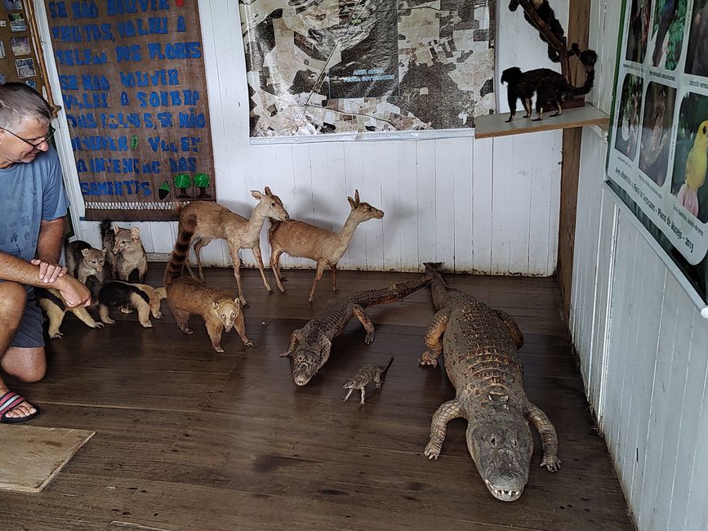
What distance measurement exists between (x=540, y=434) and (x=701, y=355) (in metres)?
1.12

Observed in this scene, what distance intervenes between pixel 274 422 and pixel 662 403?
66.1 inches

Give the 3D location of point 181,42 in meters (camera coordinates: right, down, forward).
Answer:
(-1.34, -1.72, 4.57)

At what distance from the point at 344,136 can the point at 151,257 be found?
2104 millimetres

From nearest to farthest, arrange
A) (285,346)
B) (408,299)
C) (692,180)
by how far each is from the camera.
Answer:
1. (692,180)
2. (285,346)
3. (408,299)

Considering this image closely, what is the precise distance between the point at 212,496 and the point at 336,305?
61.7 inches

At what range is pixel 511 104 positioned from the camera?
3125 millimetres

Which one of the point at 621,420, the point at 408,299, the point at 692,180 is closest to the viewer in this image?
the point at 692,180

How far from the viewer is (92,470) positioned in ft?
8.36

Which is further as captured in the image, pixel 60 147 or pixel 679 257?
pixel 60 147

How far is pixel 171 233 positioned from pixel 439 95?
2.57 metres

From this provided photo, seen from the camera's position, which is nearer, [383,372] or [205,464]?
[205,464]

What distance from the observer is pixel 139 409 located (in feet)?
9.90

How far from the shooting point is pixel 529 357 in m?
3.37

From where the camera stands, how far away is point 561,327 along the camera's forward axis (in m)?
3.73

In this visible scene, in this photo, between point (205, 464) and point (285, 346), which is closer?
point (205, 464)

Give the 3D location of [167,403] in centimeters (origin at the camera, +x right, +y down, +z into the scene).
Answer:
(-97, 72, 306)

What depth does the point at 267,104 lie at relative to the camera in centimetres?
463

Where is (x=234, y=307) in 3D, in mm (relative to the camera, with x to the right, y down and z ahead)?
(-690, 243, 3422)

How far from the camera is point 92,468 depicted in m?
2.56

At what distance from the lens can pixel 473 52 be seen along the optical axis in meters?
4.16

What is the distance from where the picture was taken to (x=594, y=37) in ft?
9.98

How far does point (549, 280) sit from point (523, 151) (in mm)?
979
